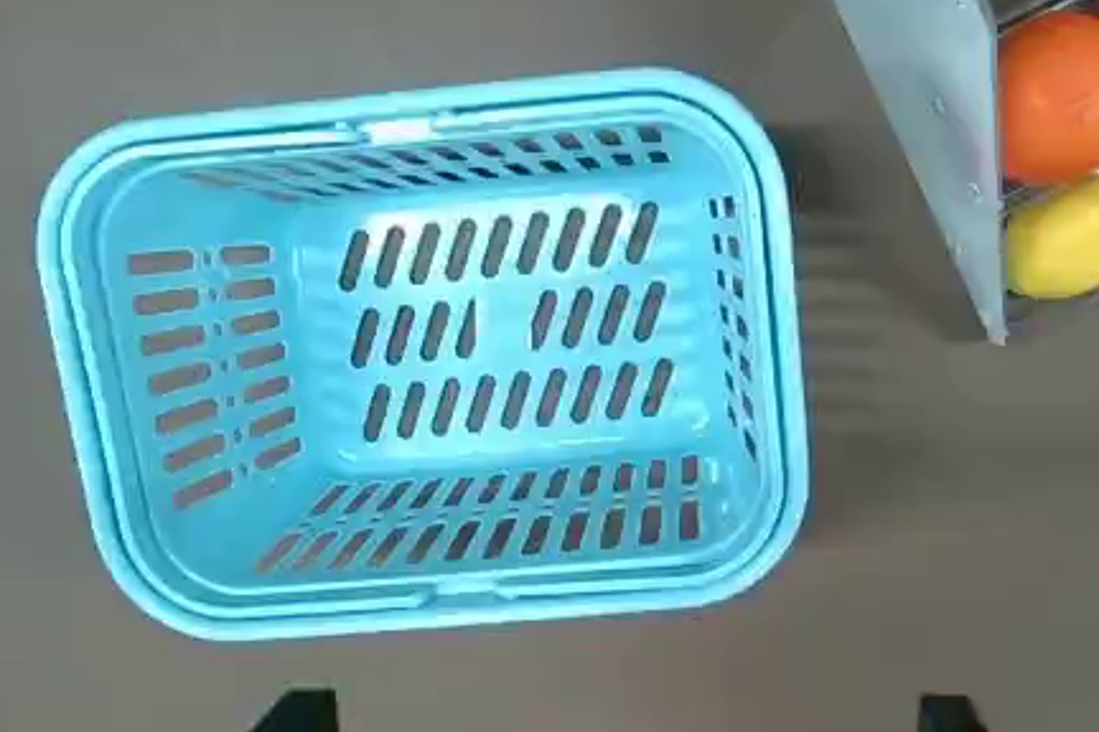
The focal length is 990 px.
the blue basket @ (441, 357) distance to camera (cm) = 60
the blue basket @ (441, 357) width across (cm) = 32
